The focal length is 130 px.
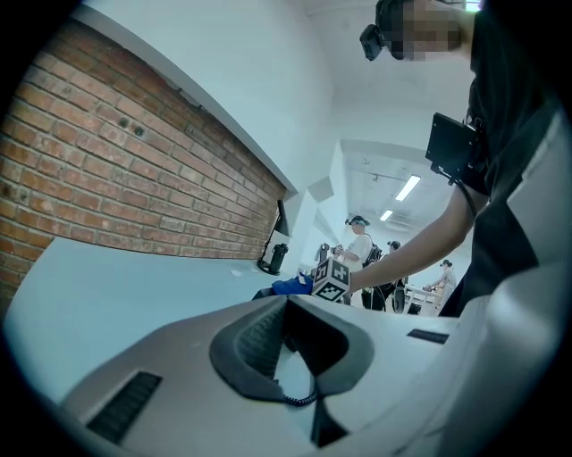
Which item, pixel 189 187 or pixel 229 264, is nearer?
pixel 189 187

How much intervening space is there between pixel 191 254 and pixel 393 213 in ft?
20.664

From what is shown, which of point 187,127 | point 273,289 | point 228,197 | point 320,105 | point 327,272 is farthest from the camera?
point 320,105

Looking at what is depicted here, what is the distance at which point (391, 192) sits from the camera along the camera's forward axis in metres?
3.413

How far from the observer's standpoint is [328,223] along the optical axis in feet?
7.830

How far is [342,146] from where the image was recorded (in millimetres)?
1321

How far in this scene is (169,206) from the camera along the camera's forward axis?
461 mm

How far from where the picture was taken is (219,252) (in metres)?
0.754

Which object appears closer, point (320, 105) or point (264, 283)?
point (264, 283)

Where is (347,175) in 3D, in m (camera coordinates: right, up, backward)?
(1.714, 1.480, -3.455)

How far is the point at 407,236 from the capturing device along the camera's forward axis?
4806 millimetres

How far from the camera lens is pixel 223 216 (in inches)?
28.50

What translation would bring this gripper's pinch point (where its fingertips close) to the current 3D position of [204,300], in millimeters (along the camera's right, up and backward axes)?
(-258, -169, -237)

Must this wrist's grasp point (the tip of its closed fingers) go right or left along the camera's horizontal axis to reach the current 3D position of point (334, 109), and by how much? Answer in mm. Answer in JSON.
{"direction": "right", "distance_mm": 585}

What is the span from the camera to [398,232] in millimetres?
4991

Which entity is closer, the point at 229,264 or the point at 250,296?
the point at 250,296

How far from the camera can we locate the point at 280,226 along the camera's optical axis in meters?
0.929

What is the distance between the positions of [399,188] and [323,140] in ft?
11.240

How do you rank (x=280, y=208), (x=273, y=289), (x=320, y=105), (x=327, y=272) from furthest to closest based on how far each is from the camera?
(x=320, y=105) > (x=280, y=208) > (x=273, y=289) > (x=327, y=272)

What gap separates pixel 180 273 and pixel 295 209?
3.095ft

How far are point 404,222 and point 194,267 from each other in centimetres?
671.4

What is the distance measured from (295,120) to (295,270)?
1.351m

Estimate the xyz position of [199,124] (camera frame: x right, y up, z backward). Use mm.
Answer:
(-385, 464, -453)

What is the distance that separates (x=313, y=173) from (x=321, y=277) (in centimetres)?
106.5

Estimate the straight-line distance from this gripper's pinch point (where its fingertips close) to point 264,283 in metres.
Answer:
0.621

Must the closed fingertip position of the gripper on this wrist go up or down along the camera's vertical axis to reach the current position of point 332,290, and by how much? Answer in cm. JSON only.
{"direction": "down", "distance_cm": 8.8}

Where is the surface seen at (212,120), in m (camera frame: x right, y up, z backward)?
(-0.349, 0.508, -0.491)
